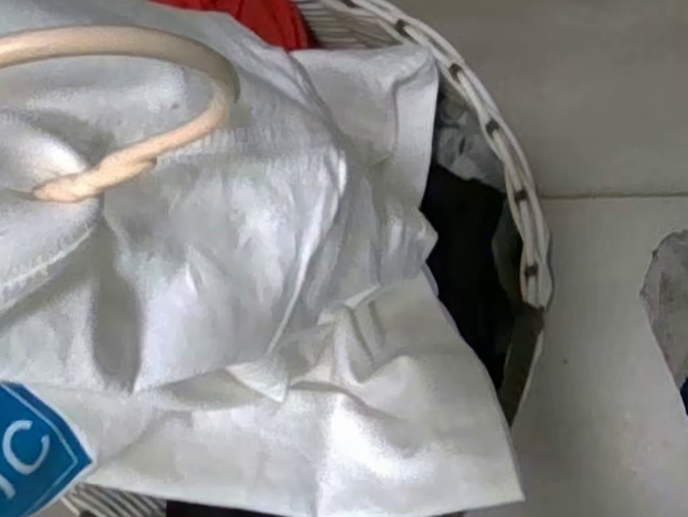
**How far away does the laundry basket @ <503, 189> sit from the point where this was shot? Answer in cm.**
~50.2 centimetres.

**I want to know how far the spot at <548, 169> is from the laundry basket @ <503, 189>. Answer in cm.**
~29.7 centimetres.

**Which has the larger depth value, the spot at <272, 27> or the spot at <642, 127>?**
The spot at <642, 127>.

**From where the camera sits, does the spot at <443, 314> lie nearer than the spot at <660, 495>?**
Yes.

**How far into the scene is the spot at <550, 118>, counting from the camera? Answer in cm.**
~78.5 centimetres.

**The spot at <237, 386> — depth? Answer in cm.**
~38.3 centimetres.

**What distance separates the spot at <548, 169> from the camera? Answer in cm.**
~78.2 centimetres.

